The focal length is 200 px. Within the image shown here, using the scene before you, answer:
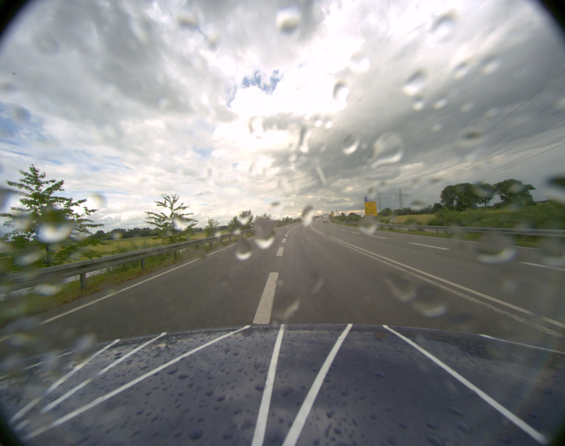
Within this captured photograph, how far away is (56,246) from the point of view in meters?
8.77

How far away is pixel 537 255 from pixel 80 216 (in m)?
20.8

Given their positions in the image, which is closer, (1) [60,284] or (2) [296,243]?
(1) [60,284]

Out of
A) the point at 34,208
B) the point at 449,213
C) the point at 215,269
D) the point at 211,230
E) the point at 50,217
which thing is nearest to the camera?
the point at 215,269

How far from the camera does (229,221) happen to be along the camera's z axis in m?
40.5

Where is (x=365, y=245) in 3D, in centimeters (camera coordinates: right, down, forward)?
(508, 128, 1241)

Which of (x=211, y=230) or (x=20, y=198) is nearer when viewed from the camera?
(x=20, y=198)

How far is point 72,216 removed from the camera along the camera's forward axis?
9.75 m

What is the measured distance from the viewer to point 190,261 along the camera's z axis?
9047mm

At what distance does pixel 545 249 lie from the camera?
883 centimetres

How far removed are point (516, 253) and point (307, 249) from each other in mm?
8971

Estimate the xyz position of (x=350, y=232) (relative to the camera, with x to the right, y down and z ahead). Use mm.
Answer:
(8169, 909, 24279)

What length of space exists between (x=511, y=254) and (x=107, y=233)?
1962 centimetres

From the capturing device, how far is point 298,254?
9.90m

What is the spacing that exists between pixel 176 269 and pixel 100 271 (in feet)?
7.69

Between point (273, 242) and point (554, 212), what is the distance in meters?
18.4

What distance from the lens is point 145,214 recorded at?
17392 mm

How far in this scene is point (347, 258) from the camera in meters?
8.48

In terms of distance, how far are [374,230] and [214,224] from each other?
2266cm

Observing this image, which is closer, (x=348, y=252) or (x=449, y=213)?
(x=348, y=252)

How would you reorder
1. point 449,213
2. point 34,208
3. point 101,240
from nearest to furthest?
point 34,208 < point 101,240 < point 449,213

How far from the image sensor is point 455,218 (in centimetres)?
3773

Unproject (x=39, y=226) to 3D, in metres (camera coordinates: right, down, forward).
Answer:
(-10.81, 0.04, 8.78)
